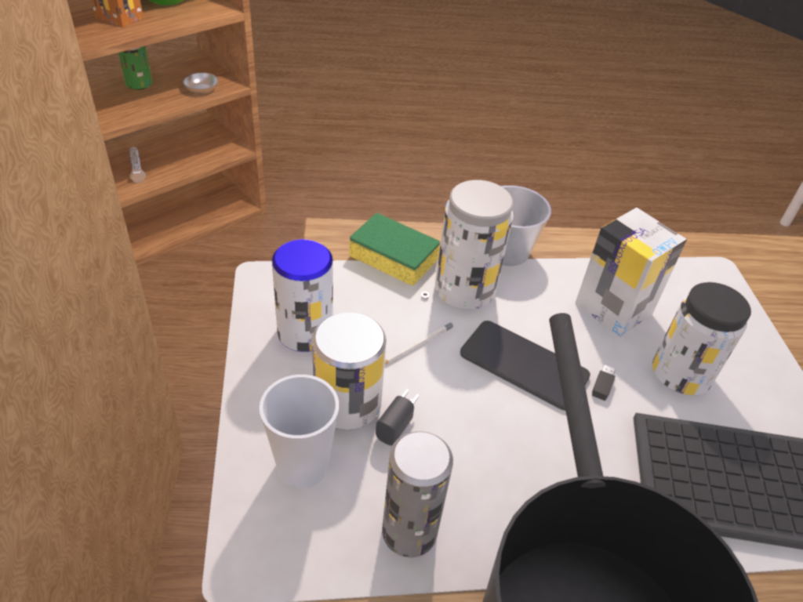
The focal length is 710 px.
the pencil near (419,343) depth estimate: 839 mm
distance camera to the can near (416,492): 572 mm
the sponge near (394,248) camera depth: 915 mm
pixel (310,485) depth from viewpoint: 700 mm
